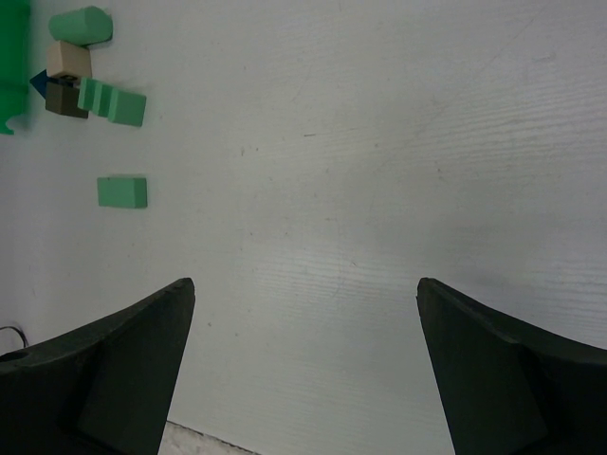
How far into the scene is the ridged block at (112, 102), counting from the camera in cm? 33.1 centimetres
Jaw opening for the flat block at (122, 191) in cm? 3.0 centimetres
How far does the flat block at (122, 191) lie from the point of view of this shot in cm? 36.0 centimetres
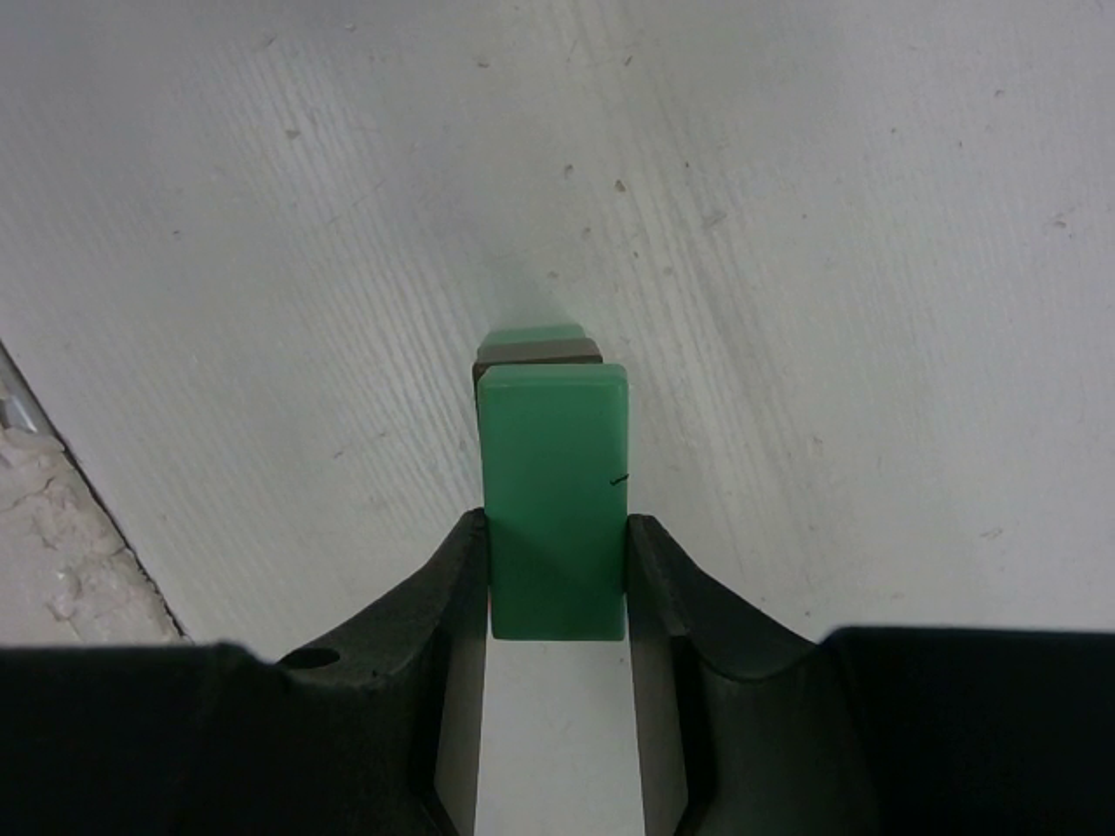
How far into the scene is the flat green block, counting from the camera in cm? 14.1 centimetres
Jaw opening for the flat green block in cm? 2.9 centimetres
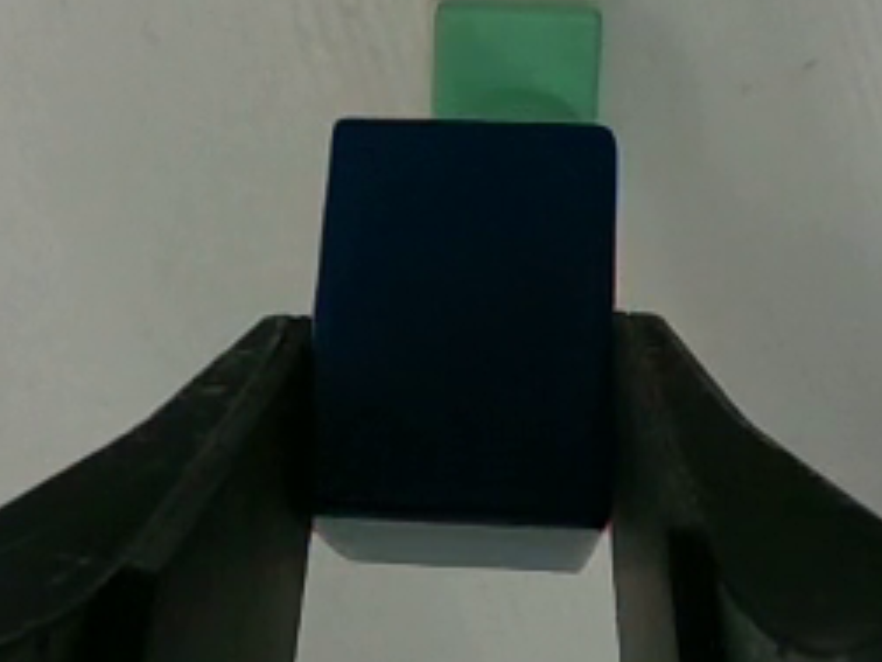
How far into the scene is the pale green block at (519, 57), counting from the camera in cm? 23.8 centimetres
Jaw opening for the dark blue wooden block at (470, 288) in cm? 3.1 centimetres
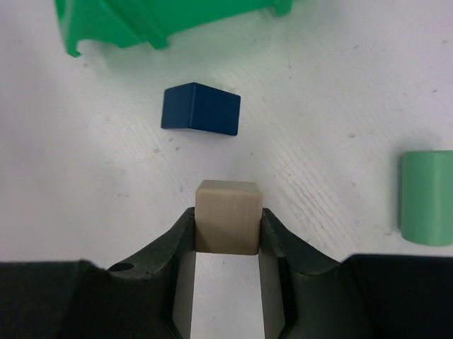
How far into the scene is the dark blue block, counting from the camera in cm? 18.6 centimetres
Jaw opening for the dark blue block in cm? 3.0 centimetres
